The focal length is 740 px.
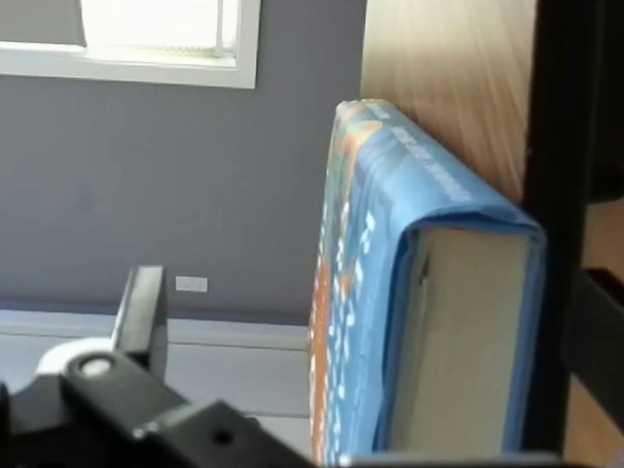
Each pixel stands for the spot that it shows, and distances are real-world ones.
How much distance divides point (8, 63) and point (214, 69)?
0.62 meters

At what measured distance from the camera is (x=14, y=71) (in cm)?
211.4

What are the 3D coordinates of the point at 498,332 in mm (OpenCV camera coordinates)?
(43, 23, 180)

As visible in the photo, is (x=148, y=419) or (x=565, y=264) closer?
(x=148, y=419)

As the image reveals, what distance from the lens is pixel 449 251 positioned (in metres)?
0.17

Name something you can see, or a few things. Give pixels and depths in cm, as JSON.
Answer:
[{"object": "book", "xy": [452, 334], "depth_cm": 17.9}]

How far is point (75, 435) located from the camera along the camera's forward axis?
111 mm

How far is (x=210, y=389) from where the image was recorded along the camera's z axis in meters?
2.71

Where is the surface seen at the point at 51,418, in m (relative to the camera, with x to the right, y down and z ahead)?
(-0.039, 0.028, 0.109)

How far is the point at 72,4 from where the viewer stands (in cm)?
203.8

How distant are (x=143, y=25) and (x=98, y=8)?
13.5 cm

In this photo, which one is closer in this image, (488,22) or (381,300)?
(381,300)

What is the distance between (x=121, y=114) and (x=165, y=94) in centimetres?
16.6

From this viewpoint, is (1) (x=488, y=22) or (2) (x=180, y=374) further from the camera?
(2) (x=180, y=374)

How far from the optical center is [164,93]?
7.329 feet

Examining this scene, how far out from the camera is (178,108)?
2274 millimetres

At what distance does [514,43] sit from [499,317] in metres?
0.07

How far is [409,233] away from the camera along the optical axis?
6.77 inches
